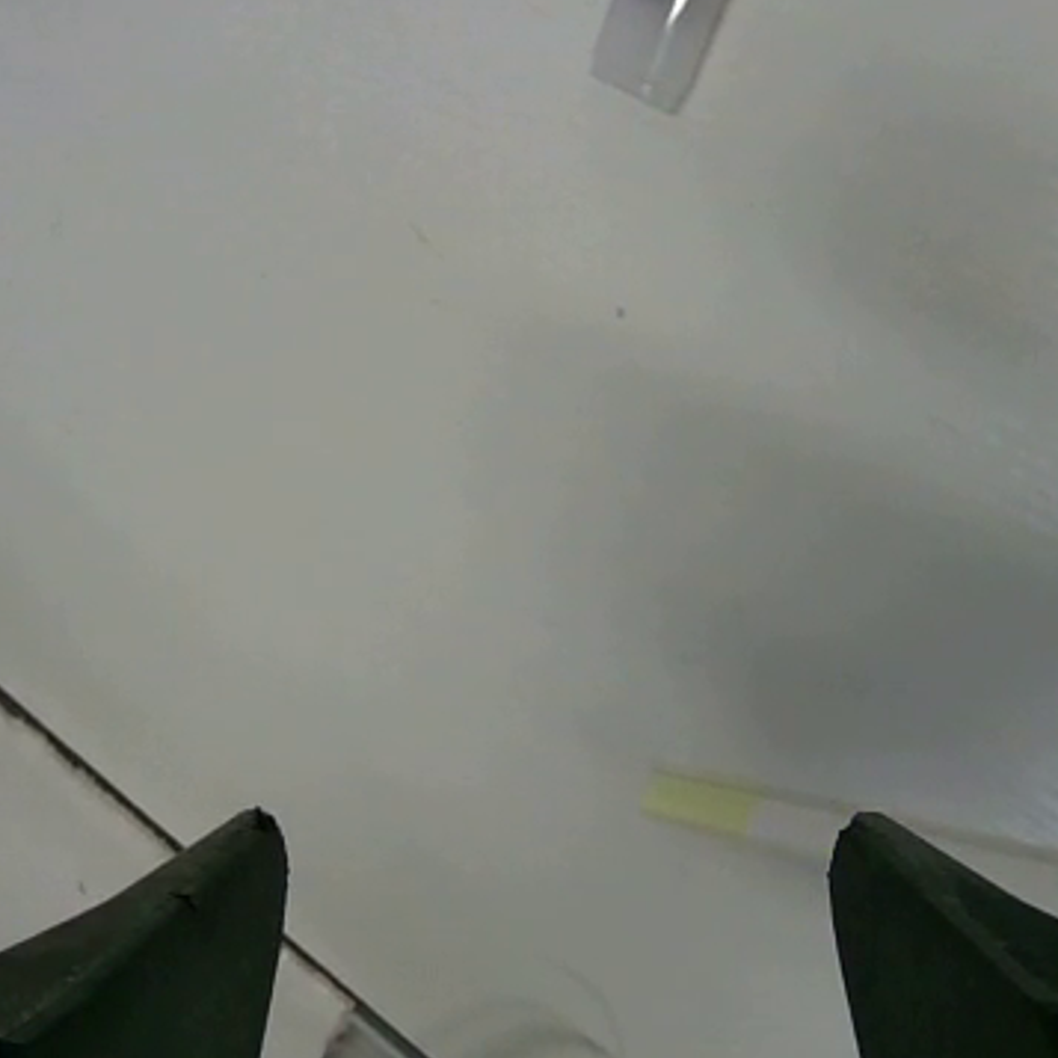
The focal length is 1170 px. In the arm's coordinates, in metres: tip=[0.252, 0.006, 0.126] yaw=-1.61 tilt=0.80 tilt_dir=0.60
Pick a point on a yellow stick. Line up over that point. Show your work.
Yellow stick: pixel (789, 825)
Spot straight below the gripper: (885, 639)
Offset right in the picture ≈ -0.021 m
Offset up in the picture ≈ -0.050 m
Picture right, in the arm's axes = (cos(yaw), sin(yaw)) = (cos(-1.61), sin(-1.61)) = (-0.039, -0.999)
Picture up, in the arm's axes = (-sin(yaw), cos(yaw)) = (0.999, -0.039)
Move = offset right * picture right + offset up * picture up = -0.021 * (-0.039, -0.999) + (-0.050) * (0.999, -0.039) = (-0.049, 0.023) m
New position = tip + move = (0.252, 0.006) + (-0.049, 0.023) = (0.203, 0.029) m
Length of the move = sqrt((-0.049)^2 + 0.023^2) = 0.054 m
Lined up before moving (within 0.02 m)? 0.054 >= 0.02, so no
